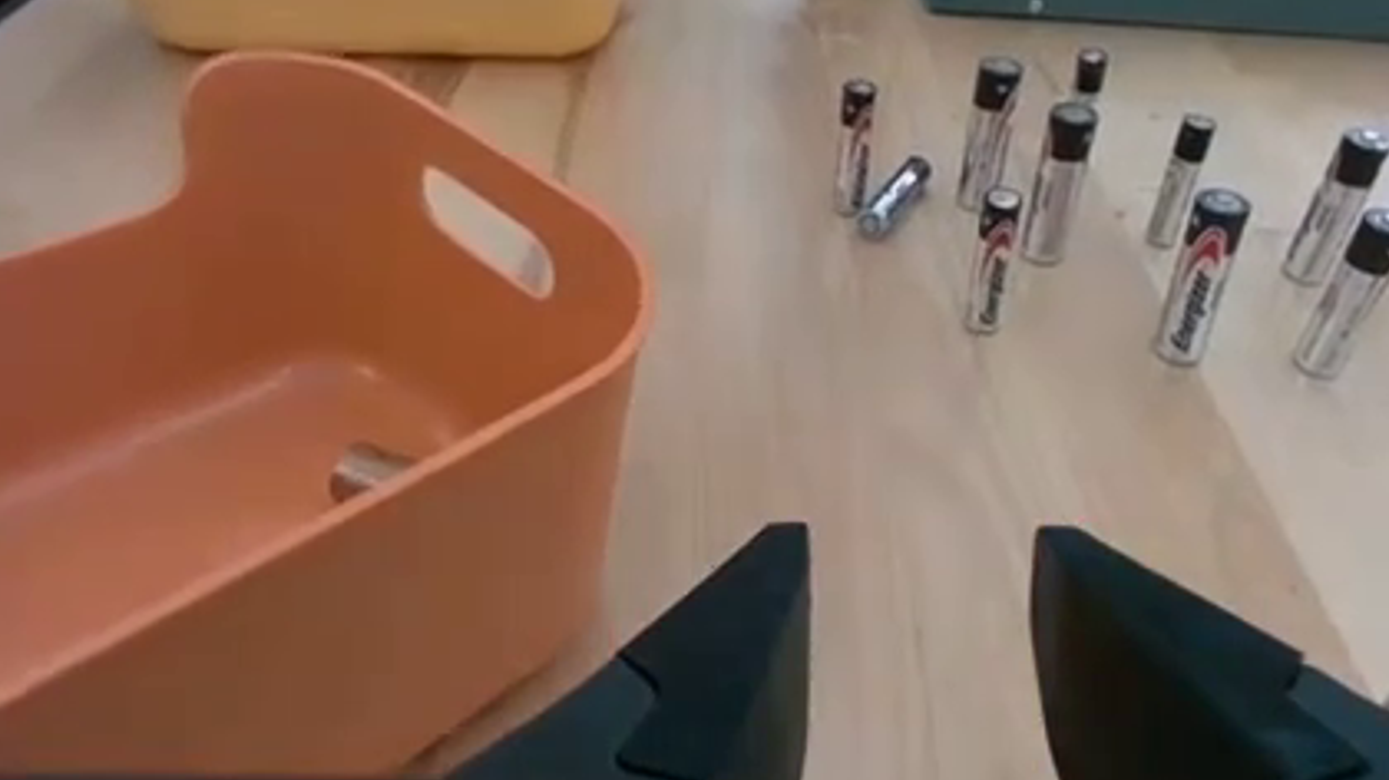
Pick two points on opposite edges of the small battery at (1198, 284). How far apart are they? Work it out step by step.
True size ≈ 5.1 cm
Endpoints: (1176, 360), (1227, 189)
Size in the image = √((1227 - 1176)² + (360 - 189)²) = 178 px
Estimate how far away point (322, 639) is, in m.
0.145
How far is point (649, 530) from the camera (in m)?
0.243
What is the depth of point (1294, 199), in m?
0.389
